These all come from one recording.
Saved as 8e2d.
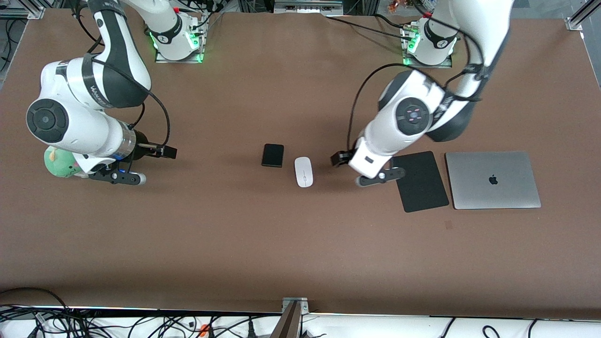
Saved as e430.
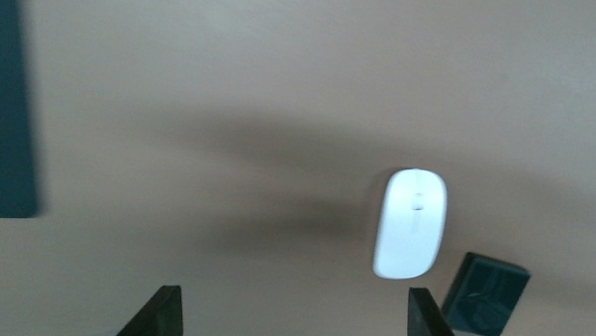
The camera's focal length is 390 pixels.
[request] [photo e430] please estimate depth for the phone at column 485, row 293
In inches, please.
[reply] around 15.7 inches
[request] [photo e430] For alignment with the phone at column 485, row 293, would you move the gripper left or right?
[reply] right
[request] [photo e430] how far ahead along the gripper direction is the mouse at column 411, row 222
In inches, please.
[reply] around 7.3 inches
